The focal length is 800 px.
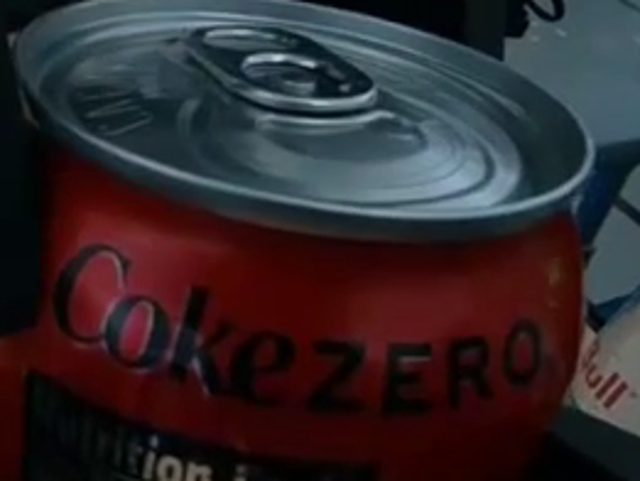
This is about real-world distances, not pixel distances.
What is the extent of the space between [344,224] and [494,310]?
1.6 centimetres

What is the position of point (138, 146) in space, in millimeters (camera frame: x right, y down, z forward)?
(-15, -8, 65)

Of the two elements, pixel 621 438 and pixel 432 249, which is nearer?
pixel 432 249

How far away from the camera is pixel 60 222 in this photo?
66mm

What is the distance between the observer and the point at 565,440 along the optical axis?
90 millimetres

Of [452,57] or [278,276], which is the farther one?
[452,57]

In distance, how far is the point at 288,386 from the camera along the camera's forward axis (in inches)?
2.55

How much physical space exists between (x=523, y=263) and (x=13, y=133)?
45mm

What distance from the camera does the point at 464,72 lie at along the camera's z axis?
9.6cm

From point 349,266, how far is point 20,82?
0.033m

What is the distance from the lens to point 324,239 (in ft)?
0.212

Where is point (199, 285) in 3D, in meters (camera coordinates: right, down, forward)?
(-0.010, 0.004, 0.063)

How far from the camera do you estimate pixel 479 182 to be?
75 millimetres

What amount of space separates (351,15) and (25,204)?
50mm

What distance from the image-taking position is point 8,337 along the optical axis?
0.223 feet

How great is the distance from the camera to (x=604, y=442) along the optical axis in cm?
9.0

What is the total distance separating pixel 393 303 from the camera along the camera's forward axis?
0.066m

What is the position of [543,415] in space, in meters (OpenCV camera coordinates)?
(0.020, 0.017, 0.080)

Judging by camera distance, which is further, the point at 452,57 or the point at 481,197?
the point at 452,57

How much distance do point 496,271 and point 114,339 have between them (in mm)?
33

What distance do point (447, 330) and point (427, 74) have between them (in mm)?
35
